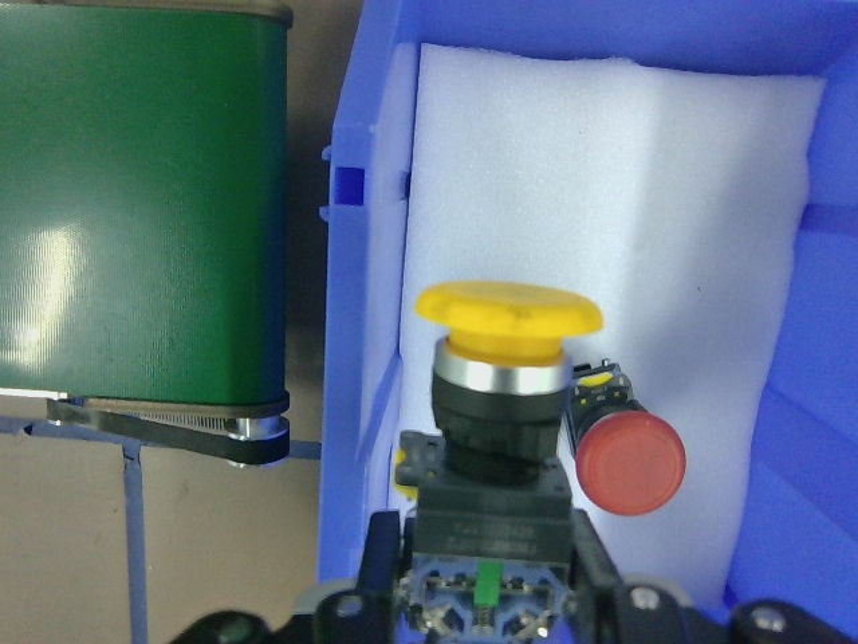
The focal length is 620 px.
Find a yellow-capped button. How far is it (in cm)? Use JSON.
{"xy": [504, 322], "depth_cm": 13.5}
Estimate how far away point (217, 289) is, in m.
0.246
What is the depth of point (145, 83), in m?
0.231
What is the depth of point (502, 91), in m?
0.263
